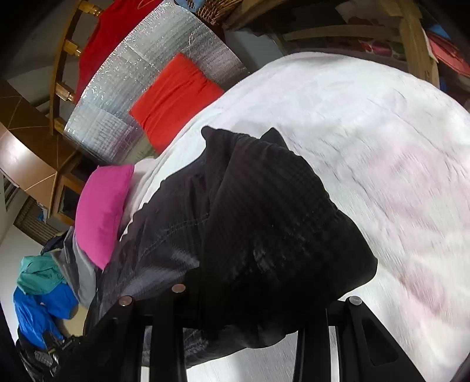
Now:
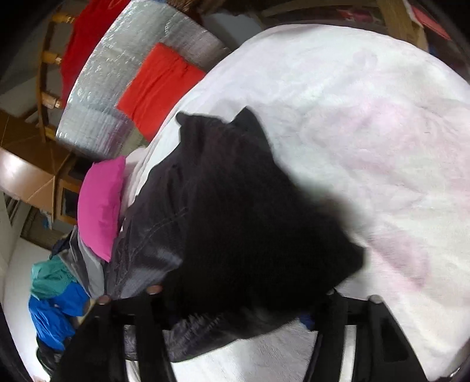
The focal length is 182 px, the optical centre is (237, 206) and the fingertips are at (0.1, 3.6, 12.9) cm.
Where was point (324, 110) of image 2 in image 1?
[359, 150]
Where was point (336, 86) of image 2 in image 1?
[370, 127]
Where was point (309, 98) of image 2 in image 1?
[343, 136]
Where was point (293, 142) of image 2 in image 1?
[328, 178]
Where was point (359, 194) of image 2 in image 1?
[394, 236]
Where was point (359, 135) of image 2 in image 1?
[393, 179]
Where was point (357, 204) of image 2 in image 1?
[393, 245]
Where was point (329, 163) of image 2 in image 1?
[366, 204]
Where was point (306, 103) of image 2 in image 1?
[340, 140]
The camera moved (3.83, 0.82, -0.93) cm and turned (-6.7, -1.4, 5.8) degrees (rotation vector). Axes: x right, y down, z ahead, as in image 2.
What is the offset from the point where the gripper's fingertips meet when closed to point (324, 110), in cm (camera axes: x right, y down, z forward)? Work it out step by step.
Same point in image 1: (359, 150)
Lens distortion: too large to triangulate
Depth by eye: about 15.7 cm
Right of the camera: about 9.3 cm
Down from the camera: about -10.2 cm
Offset = (right, down, depth) - fingertips = (9.3, -10.2, 15.7) - (0.1, 3.6, 12.9) = (9.2, -13.8, 2.8) cm
Between the fingers? no
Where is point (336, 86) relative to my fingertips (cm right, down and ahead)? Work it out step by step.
Same point in image 1: (370, 127)
Lens distortion: too large to triangulate
Depth by eye: about 15.2 cm
Right of the camera: about 11.5 cm
Down from the camera: about -13.8 cm
Offset = (right, down, depth) - fingertips = (11.5, -13.8, 15.2) - (0.1, 3.6, 12.9) = (11.4, -17.4, 2.3) cm
Between the fingers? no
